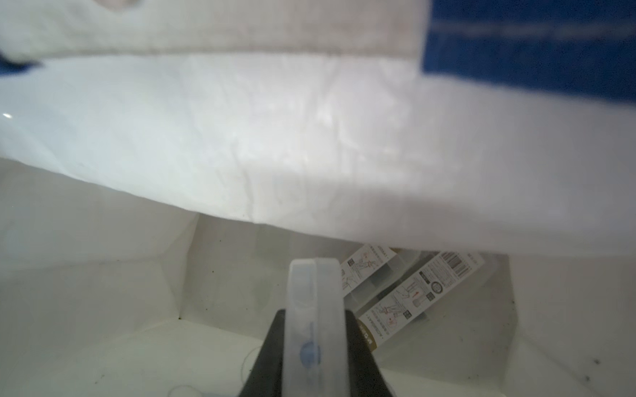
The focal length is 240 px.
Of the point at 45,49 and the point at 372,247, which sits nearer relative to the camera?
the point at 45,49

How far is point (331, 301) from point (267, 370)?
0.081ft

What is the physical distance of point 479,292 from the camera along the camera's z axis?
20.1 cm

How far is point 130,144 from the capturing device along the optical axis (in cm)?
7.8

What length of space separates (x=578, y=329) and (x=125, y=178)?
20.0 cm

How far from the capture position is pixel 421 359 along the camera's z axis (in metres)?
0.206

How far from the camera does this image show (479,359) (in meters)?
0.197

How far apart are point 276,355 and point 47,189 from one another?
16.1cm

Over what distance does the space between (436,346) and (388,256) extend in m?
0.084

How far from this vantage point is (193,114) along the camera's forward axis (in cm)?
6.1

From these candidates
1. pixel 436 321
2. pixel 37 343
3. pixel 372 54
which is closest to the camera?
pixel 372 54

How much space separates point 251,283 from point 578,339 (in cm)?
22.5

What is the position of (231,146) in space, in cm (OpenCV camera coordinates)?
(-2.4, -1.3, 6.5)

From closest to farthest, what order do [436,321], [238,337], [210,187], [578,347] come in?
[210,187] < [578,347] < [436,321] < [238,337]

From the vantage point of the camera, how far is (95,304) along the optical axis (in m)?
0.161

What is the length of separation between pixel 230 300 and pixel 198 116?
0.737ft

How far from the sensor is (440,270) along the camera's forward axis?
0.189 metres

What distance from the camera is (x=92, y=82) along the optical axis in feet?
0.206

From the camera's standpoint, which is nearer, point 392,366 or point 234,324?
point 392,366

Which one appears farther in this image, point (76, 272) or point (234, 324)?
point (234, 324)

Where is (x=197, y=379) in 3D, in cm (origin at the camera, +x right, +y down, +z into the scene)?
(-8.0, 11.2, 16.4)

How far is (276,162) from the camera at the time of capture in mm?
63

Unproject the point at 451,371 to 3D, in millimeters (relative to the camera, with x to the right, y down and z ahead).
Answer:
(107, 129, 201)
